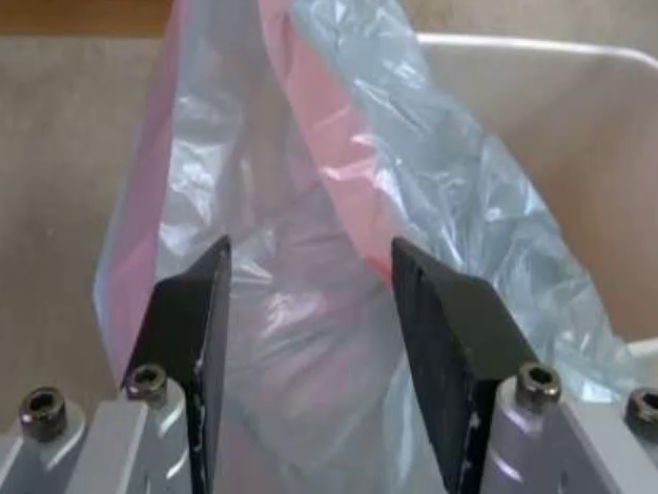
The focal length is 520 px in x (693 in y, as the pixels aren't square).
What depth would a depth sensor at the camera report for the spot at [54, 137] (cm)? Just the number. 47.5
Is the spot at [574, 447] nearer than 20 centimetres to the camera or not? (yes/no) Yes
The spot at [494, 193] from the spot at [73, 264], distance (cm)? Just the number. 37.4
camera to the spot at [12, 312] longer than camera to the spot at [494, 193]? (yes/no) Yes
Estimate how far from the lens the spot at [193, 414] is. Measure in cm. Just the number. 8.8
